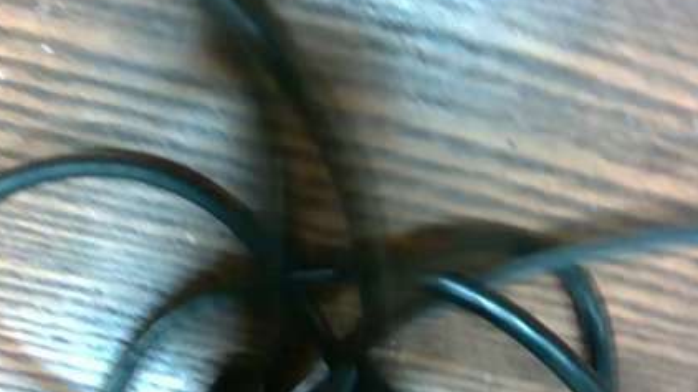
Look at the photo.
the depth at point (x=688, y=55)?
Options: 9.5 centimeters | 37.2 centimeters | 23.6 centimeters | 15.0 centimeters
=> 9.5 centimeters
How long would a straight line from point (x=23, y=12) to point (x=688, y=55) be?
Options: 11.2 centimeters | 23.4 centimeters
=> 11.2 centimeters
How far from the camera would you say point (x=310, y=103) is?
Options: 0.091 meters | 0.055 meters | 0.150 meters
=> 0.091 meters
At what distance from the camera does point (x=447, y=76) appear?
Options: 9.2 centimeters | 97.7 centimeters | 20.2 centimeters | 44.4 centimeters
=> 9.2 centimeters
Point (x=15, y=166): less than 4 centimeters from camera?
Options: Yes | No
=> No
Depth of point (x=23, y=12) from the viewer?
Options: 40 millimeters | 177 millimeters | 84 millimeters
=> 84 millimeters
